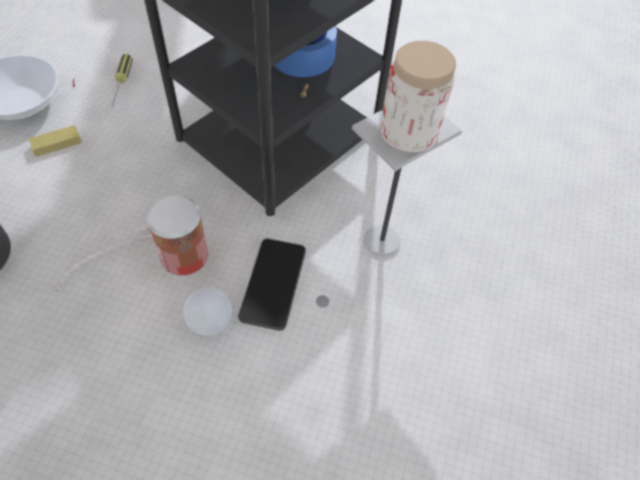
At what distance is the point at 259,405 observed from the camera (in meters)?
0.802

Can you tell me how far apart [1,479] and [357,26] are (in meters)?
1.027

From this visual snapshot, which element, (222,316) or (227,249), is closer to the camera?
(222,316)

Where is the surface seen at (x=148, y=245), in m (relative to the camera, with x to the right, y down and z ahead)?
(-0.269, 0.009, 0.936)

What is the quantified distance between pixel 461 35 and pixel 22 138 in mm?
883

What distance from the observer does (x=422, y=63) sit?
25.21 inches

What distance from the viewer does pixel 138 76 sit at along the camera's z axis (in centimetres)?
115.0

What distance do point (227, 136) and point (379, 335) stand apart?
1.459 feet

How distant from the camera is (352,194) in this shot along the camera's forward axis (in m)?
1.009

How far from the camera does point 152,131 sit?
3.514ft

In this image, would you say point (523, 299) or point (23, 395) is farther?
point (523, 299)

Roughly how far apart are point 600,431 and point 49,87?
107.0 centimetres

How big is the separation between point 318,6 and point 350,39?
20.0 cm

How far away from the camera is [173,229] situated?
2.698ft

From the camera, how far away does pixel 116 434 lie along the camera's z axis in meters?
0.773

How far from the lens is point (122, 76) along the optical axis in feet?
3.676

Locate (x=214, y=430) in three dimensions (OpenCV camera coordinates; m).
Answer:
(-0.138, 0.249, 0.781)

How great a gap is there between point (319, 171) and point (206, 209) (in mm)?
202

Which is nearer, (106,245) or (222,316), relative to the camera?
(222,316)

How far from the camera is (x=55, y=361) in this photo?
0.825m

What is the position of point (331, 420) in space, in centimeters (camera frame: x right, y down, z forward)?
(1.5, 24.0, 79.4)
